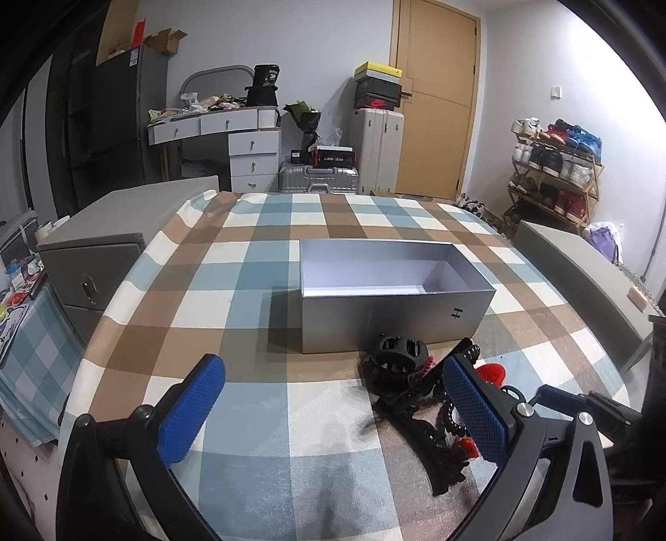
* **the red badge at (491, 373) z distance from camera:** 181 mm
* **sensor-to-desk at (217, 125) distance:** 1288 mm
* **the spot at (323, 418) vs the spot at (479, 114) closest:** the spot at (323, 418)
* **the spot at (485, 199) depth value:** 1980 mm
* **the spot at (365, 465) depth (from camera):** 142 mm
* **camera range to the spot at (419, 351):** 192 mm
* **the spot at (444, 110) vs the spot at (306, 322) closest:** the spot at (306, 322)
